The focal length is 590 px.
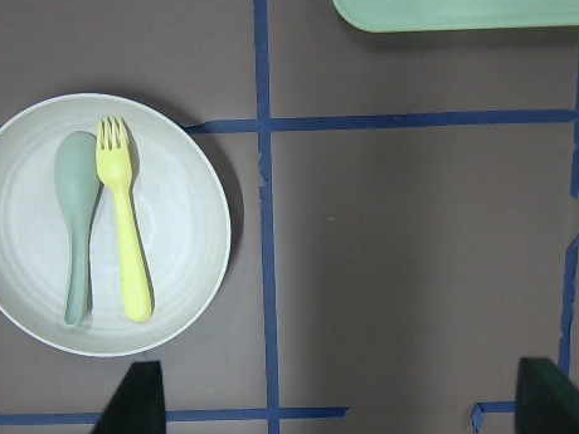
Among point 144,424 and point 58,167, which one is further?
point 58,167

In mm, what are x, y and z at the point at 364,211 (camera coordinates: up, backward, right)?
(4, -462, 59)

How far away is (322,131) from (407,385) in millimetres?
221

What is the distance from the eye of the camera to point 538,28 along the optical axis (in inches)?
17.18

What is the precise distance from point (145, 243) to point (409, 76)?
0.24 m

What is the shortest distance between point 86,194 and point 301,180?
0.17 metres

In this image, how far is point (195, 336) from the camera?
0.48m

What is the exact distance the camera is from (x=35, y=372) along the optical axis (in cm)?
49.2

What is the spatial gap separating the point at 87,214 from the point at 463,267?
0.30 metres

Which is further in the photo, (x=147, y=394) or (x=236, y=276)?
(x=236, y=276)

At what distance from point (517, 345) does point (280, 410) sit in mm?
204

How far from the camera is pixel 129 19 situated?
17.37 inches

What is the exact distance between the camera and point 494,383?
485mm

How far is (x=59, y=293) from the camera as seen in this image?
0.47m

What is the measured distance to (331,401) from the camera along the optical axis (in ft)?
1.61

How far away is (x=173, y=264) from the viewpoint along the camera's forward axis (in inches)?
18.49

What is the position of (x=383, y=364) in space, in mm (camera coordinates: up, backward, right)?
(-122, -484, 78)

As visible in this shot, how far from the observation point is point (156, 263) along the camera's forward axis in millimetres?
470

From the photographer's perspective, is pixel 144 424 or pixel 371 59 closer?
pixel 144 424

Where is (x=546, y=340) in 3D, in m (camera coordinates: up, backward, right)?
(-0.101, -0.478, 0.211)

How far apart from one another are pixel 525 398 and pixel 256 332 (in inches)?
14.11
